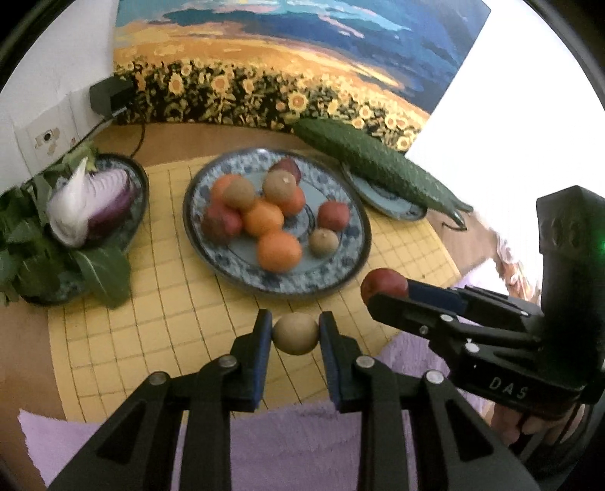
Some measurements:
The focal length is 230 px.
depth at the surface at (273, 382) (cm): 14
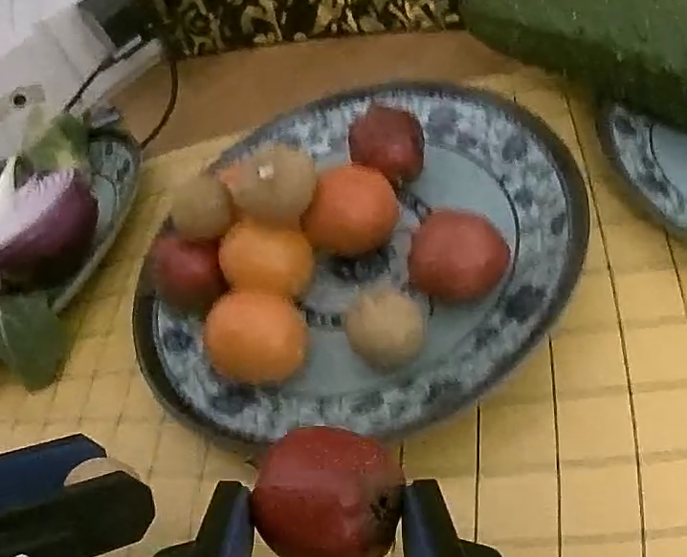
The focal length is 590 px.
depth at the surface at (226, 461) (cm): 19
